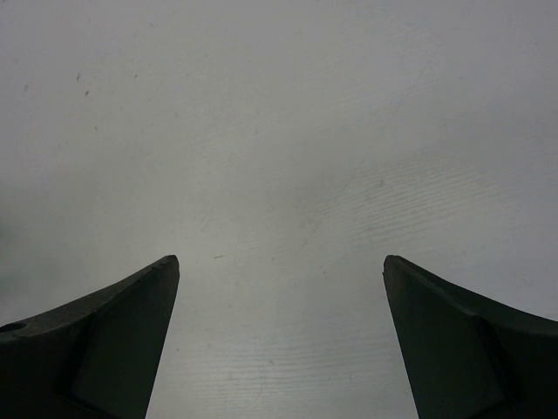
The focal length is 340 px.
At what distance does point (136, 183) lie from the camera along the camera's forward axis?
33.7cm

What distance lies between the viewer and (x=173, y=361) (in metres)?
0.303

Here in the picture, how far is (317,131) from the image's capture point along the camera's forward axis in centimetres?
27.6

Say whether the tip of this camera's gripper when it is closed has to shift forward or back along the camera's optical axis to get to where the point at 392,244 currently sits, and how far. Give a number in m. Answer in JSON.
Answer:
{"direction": "forward", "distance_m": 0.099}

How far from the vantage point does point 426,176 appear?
24.4 cm

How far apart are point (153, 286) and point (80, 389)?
0.148 feet

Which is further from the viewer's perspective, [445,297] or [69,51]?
[69,51]

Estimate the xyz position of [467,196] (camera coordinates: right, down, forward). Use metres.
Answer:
(0.125, -0.012, 0.234)

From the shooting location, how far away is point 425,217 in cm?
24.2

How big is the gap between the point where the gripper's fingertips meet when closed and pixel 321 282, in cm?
12.2

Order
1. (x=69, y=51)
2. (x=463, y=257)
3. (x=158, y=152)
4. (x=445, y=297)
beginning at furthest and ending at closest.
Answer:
(x=69, y=51) → (x=158, y=152) → (x=463, y=257) → (x=445, y=297)

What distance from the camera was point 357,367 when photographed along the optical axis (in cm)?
24.8

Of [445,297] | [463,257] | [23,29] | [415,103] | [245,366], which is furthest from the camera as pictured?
[23,29]

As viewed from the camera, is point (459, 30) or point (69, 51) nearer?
point (459, 30)

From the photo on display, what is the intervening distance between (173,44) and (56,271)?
267 mm

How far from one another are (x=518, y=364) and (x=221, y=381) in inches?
10.43

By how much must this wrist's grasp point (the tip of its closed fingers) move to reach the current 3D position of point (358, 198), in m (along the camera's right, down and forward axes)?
(0.056, -0.030, 0.111)

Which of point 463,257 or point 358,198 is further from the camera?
point 358,198

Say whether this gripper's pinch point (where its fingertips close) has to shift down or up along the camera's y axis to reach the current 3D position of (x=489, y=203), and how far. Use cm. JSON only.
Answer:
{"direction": "up", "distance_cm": 2.5}

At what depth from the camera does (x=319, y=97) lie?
10.96 inches

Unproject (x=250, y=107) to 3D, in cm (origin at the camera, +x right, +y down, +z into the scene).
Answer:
(-3.1, -9.4, 30.0)

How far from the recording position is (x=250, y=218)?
0.290 meters

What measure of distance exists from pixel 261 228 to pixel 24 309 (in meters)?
0.300

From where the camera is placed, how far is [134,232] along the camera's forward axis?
33.2 cm

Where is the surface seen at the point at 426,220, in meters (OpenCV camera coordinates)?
(0.099, 0.004, 0.242)

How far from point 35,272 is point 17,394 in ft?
1.286
